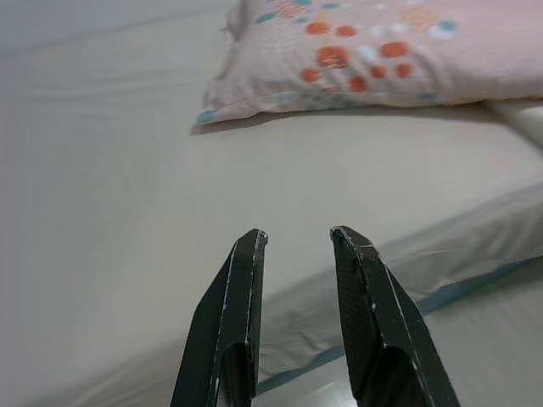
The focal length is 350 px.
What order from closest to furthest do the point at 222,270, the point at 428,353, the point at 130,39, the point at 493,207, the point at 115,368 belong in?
the point at 428,353, the point at 222,270, the point at 115,368, the point at 493,207, the point at 130,39

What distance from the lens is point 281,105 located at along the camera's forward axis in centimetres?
58.1

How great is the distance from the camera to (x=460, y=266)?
0.576 m

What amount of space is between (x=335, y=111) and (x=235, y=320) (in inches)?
22.65

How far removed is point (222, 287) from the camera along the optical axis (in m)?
0.080

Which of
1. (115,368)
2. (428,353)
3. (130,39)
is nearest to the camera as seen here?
(428,353)

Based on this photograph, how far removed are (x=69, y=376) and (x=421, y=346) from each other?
1.451 feet

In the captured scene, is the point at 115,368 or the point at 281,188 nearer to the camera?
the point at 115,368

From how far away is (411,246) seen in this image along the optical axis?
18.49 inches

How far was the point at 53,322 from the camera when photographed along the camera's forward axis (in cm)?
41.3

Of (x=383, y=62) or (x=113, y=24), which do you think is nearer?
(x=383, y=62)

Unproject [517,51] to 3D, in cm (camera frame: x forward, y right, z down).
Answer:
(53.3, 37.1, -23.2)

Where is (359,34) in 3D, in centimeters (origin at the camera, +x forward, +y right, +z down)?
(53.4, 12.8, -26.0)

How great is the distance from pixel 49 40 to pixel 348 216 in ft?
2.855

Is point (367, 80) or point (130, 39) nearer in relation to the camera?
point (367, 80)

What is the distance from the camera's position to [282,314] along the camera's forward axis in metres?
0.442

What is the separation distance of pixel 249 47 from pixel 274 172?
0.710 feet

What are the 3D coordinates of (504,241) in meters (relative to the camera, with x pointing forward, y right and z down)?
(0.570, 0.375, 0.064)

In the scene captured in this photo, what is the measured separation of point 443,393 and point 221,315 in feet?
0.156

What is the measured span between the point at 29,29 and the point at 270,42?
2.245ft

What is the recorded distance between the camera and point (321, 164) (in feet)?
1.757

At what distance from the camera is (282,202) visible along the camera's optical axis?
19.63 inches

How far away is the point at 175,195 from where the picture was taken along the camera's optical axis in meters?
0.518
